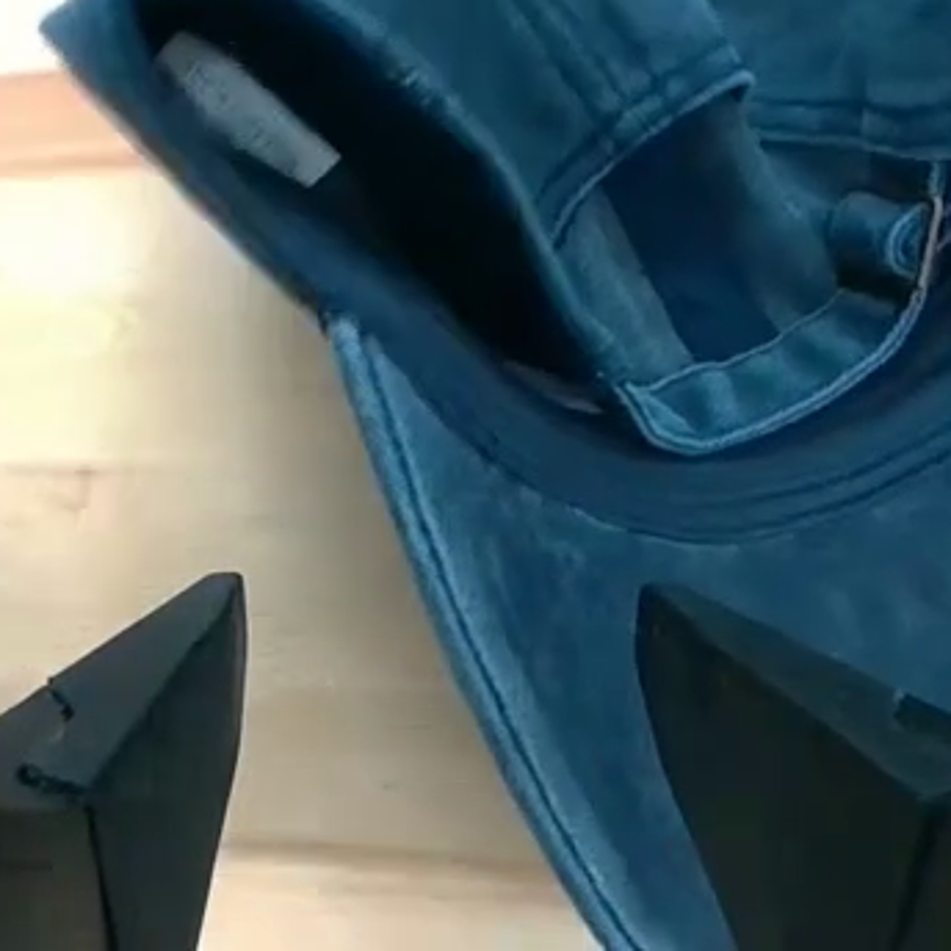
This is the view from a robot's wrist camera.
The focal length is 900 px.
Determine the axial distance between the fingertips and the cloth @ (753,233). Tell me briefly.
Estimated 7.2 cm.
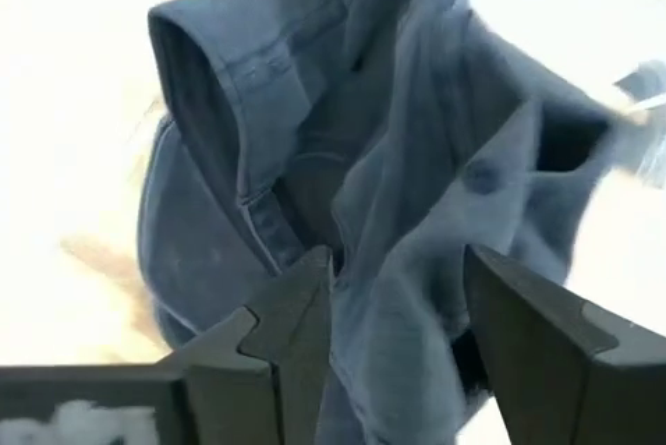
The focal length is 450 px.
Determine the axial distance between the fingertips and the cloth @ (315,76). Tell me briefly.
Estimated 7.9 cm.
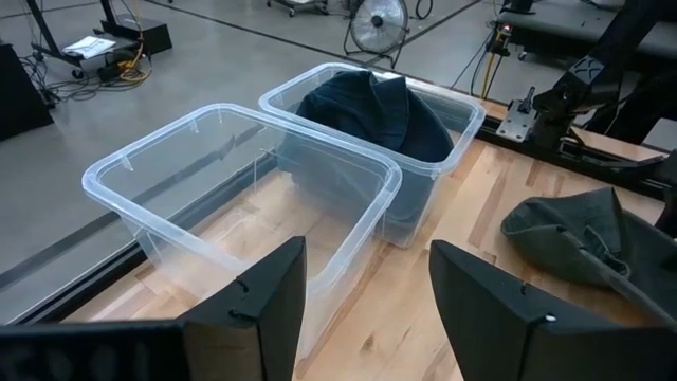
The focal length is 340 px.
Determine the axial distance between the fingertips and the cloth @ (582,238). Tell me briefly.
Estimated 28.4 cm.
